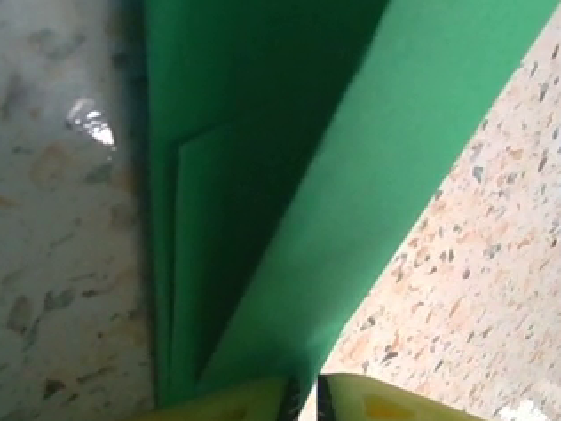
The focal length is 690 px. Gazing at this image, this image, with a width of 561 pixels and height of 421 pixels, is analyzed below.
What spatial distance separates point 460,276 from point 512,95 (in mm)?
33

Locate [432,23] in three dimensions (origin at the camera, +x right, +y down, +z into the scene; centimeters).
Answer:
(1.4, -1.7, 6.1)

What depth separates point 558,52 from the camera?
0.371ft

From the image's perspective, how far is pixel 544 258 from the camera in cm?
14.7

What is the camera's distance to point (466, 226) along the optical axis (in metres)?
0.115

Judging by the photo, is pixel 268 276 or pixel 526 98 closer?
pixel 268 276

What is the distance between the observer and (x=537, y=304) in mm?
155

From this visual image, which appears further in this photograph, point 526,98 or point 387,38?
point 526,98

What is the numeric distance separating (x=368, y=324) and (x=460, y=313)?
0.030 m

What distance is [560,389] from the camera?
0.648 feet

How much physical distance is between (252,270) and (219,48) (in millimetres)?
24

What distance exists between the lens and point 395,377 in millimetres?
119

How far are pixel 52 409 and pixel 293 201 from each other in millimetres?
31

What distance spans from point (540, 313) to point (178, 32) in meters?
0.129

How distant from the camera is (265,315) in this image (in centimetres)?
7.8

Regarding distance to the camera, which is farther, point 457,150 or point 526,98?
point 526,98

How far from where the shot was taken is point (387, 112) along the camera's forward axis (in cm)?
6.7

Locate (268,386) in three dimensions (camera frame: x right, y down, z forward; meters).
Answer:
(-0.001, 0.021, 0.085)

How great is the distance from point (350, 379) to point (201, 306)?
2.4cm

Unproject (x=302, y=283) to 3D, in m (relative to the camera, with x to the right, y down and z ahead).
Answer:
(0.003, 0.008, 0.079)

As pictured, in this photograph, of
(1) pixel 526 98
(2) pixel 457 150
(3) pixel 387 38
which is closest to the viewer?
(3) pixel 387 38

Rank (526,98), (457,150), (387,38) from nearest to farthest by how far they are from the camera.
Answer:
(387,38)
(457,150)
(526,98)

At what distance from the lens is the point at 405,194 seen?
80mm
